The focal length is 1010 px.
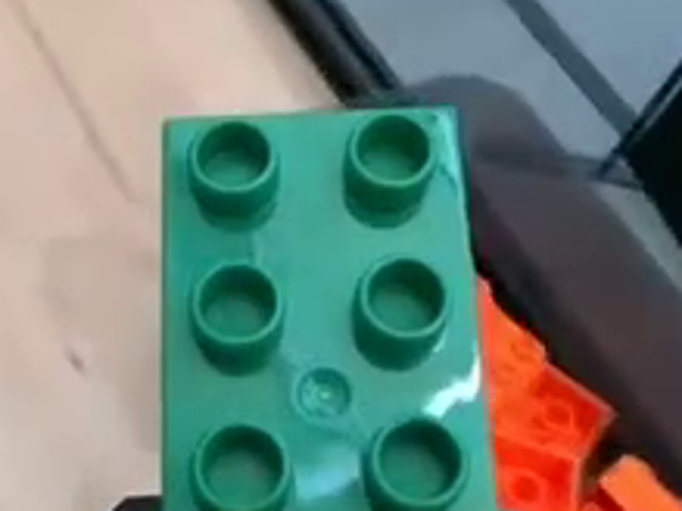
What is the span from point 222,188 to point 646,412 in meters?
0.284

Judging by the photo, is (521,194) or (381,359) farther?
(521,194)

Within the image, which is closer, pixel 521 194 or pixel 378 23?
pixel 521 194

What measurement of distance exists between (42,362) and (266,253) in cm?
27.7

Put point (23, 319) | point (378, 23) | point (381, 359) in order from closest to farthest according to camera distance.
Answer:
point (381, 359) → point (23, 319) → point (378, 23)

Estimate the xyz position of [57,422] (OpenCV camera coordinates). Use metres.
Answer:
(-0.100, 0.059, 0.344)

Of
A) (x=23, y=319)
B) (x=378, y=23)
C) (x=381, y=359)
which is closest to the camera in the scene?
(x=381, y=359)

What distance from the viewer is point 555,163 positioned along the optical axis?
0.383 m

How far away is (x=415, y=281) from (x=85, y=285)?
30.1 cm

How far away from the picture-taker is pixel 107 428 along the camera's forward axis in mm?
347

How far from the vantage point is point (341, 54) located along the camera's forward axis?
0.477m

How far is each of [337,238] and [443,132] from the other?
0.052ft

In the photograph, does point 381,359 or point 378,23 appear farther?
point 378,23

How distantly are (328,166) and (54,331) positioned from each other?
0.284 meters

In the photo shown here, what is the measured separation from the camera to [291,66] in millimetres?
483

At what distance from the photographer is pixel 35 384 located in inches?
13.79

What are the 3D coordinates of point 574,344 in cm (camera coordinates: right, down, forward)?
(8.5, 3.3, 37.8)

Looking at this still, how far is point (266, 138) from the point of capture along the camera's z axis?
0.103 m

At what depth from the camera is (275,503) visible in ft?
0.290

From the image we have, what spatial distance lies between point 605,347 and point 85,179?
21.4 centimetres

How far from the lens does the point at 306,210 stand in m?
0.103

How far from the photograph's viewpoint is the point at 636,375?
359 mm

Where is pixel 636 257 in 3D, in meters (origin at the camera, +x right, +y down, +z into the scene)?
(0.102, 0.002, 0.364)
